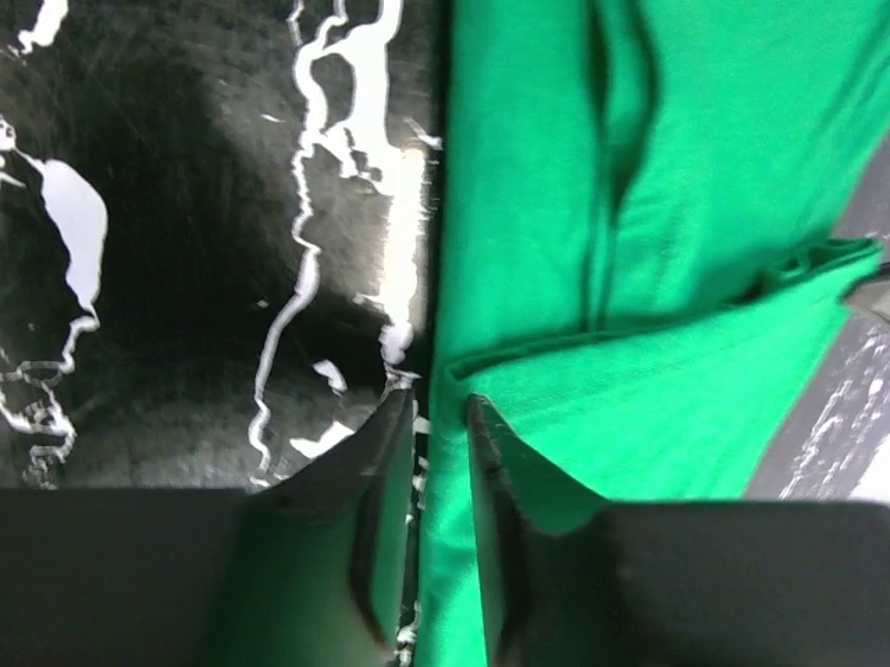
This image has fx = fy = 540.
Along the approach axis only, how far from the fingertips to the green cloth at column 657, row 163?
Roughly 59 millimetres

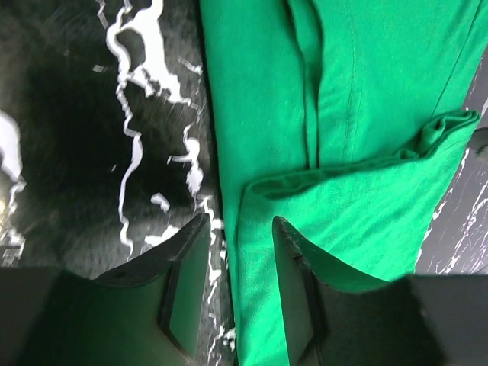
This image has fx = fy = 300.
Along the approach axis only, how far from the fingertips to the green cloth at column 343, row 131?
Roughly 49 millimetres

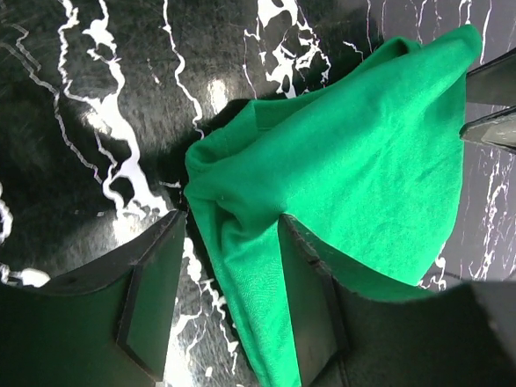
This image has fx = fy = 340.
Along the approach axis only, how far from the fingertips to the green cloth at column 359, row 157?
Roughly 46 millimetres

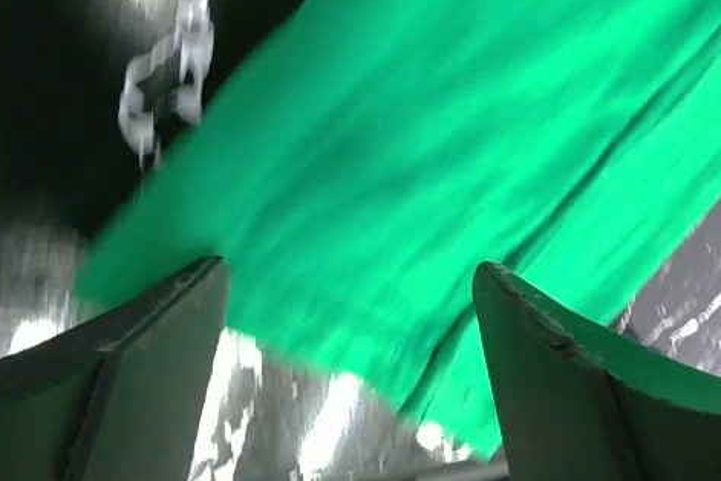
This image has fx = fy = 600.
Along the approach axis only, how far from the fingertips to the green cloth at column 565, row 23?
Roughly 63 millimetres

